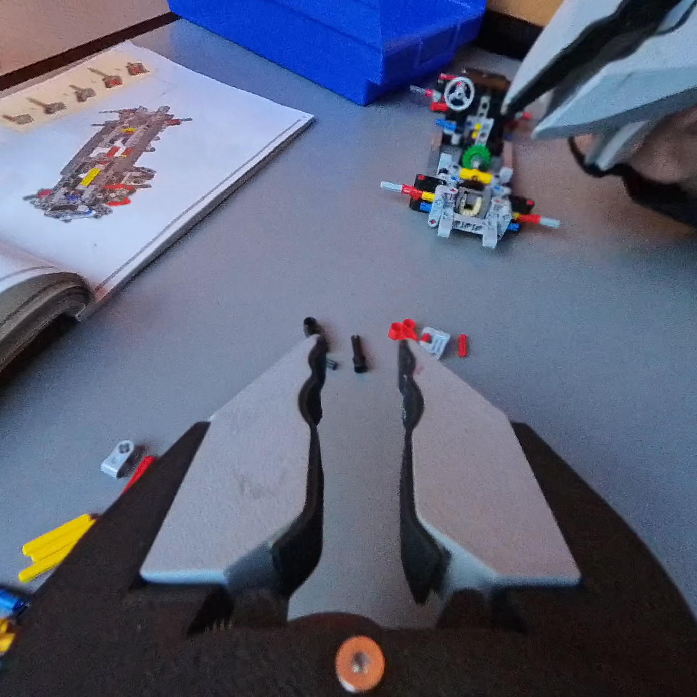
1. Say how much deeper the partly built toy chassis near (468, 180) sits than the loose red pin near (461, 345).
A) 7.9 centimeters B) 22.1 centimeters C) 13.2 centimeters D) 4.7 centimeters
A)
2. What's the range from the camera to the grey table near (586, 367)?
A) 83.0 centimeters B) 24.4 centimeters C) 13.2 centimeters D) 45.0 centimeters
B)
3. Find the difference in distance from the camera, pixel (566, 230) versus pixel (511, 468).
A) 64.4 centimeters B) 24.9 centimeters C) 40.1 centimeters
B)
